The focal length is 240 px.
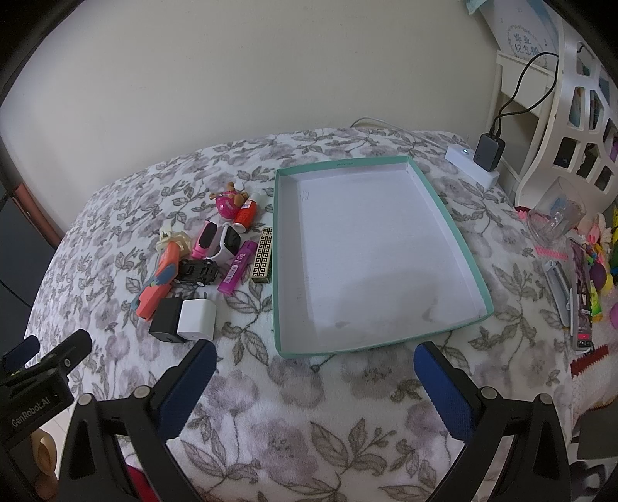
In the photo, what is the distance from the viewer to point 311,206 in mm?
343

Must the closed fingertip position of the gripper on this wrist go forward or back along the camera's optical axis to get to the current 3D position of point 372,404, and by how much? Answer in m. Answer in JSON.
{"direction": "forward", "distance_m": 0.066}

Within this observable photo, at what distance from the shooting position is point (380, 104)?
1.501 ft

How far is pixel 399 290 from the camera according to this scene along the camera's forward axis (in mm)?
255

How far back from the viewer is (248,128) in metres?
0.526

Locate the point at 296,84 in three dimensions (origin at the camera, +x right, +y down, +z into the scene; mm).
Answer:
(-41, -440, 430)

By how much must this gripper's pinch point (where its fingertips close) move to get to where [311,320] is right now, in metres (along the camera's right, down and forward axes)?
(-0.004, 0.016, 0.120)

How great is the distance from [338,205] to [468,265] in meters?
0.198

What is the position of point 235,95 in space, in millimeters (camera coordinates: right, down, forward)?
(-193, -437, 446)

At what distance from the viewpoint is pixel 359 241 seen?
29.7 cm

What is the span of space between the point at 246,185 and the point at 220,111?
30.0cm

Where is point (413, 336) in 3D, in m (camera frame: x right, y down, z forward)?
(0.103, 0.067, 0.224)

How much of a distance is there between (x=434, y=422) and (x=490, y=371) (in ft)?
0.280

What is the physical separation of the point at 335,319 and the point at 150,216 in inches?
16.96

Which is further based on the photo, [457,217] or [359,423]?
[457,217]

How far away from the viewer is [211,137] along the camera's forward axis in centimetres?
53.9

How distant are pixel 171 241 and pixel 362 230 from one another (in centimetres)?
27.2

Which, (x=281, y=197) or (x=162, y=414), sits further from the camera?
(x=281, y=197)

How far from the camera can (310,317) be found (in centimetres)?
25.1

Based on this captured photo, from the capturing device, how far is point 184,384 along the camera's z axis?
0.242 feet

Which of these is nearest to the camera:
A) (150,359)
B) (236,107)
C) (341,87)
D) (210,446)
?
(210,446)

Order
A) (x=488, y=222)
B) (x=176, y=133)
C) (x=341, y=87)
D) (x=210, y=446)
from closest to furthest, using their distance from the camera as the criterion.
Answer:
(x=210, y=446) → (x=488, y=222) → (x=341, y=87) → (x=176, y=133)

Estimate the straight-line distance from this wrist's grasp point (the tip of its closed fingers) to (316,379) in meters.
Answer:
0.111

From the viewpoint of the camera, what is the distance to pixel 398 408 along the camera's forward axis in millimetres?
189

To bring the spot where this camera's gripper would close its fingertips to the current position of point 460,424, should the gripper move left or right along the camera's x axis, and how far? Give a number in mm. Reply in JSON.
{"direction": "right", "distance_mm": 51}

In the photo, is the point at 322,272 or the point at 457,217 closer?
the point at 322,272

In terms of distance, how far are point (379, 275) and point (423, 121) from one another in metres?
0.489
